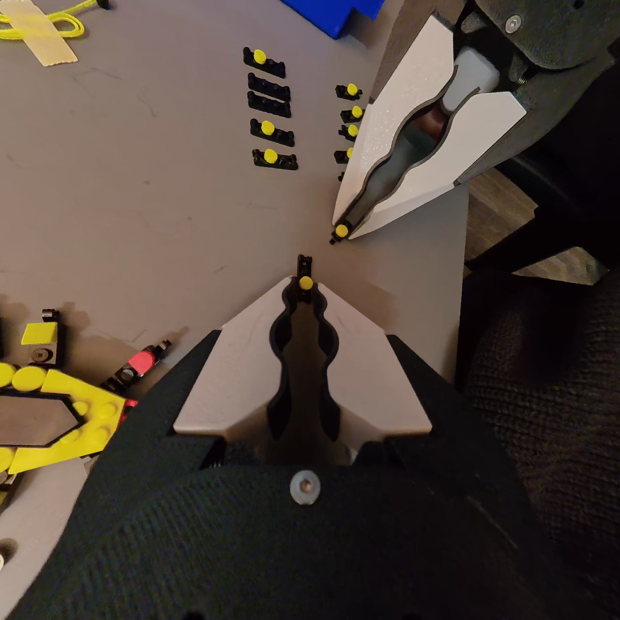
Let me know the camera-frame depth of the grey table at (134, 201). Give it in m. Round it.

about 0.13 m

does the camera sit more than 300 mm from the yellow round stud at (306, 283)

no

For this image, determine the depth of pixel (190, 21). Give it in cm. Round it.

about 16 cm

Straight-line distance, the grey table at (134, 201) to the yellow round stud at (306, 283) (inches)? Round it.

about 4 in

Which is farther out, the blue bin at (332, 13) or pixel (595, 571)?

the blue bin at (332, 13)

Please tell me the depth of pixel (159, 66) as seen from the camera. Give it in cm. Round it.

about 15 cm

